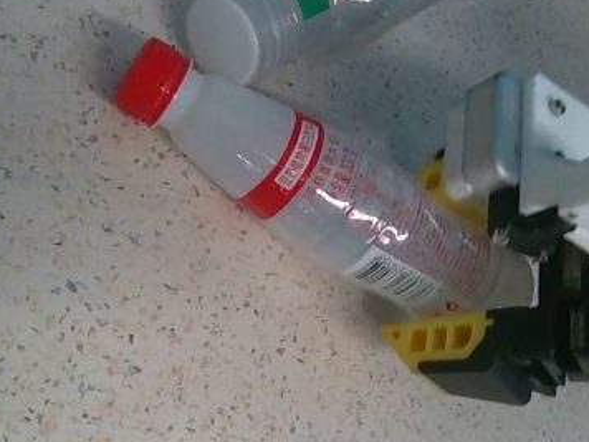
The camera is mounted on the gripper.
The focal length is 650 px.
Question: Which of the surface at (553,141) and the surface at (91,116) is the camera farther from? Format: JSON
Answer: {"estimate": "surface at (91,116)"}

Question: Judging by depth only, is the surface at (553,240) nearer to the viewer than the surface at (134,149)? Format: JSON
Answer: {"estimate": true}

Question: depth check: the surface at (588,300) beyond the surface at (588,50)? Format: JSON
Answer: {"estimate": false}

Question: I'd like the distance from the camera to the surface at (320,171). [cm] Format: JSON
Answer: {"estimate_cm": 25.6}

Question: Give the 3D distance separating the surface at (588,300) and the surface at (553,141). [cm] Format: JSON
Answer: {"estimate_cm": 6.6}

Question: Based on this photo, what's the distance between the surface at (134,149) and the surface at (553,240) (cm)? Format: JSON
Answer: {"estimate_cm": 15.9}

